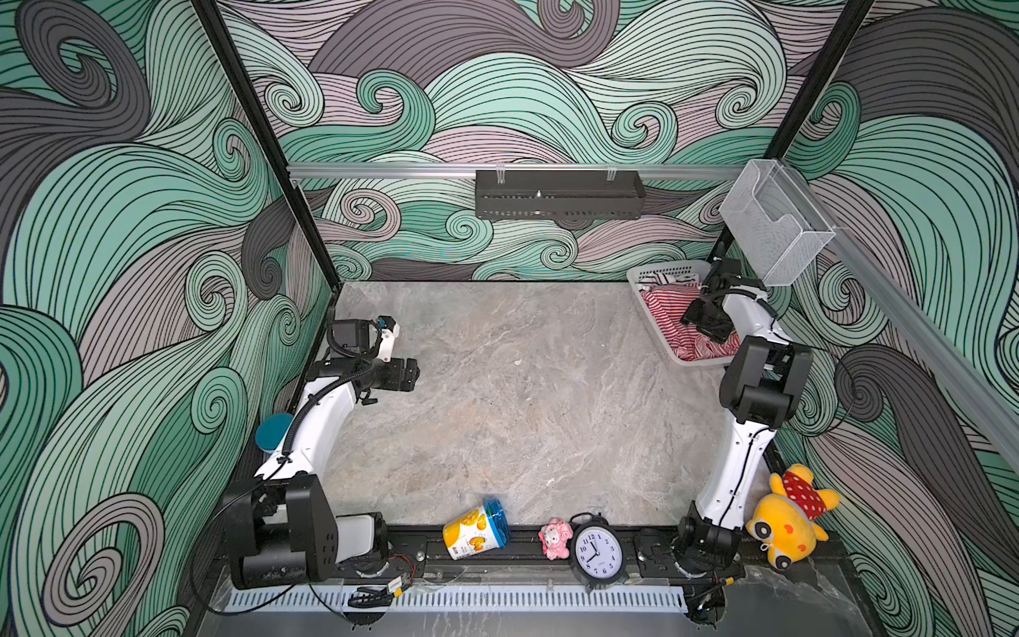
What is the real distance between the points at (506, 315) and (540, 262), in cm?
21.4
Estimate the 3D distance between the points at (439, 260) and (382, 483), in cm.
67.8
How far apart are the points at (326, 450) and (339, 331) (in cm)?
22.5
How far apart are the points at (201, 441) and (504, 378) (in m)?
0.65
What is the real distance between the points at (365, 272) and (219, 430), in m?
0.61
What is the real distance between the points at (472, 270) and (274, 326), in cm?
57.5
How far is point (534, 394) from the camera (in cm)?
98.4
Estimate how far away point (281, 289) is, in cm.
98.6
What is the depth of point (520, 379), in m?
1.01
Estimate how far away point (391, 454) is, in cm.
88.4
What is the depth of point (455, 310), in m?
1.16
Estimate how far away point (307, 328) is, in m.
1.11
